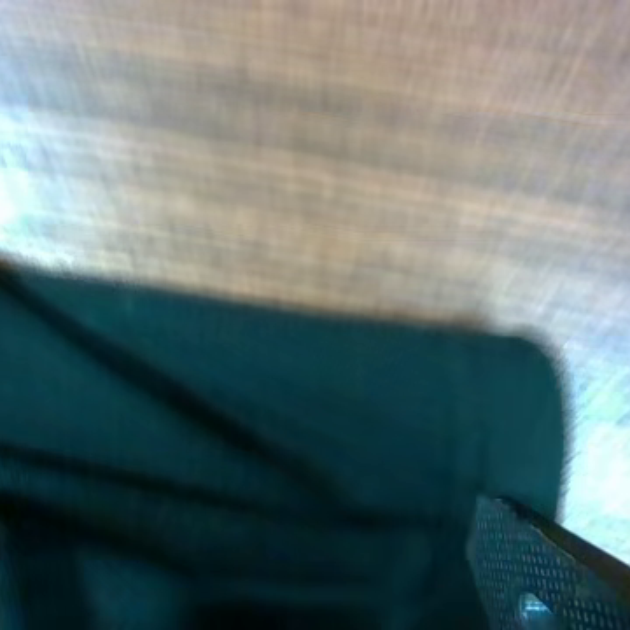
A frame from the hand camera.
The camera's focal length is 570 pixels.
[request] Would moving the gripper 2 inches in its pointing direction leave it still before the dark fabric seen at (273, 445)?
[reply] No.
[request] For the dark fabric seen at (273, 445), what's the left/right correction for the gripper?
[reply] Right 0.2 inches.
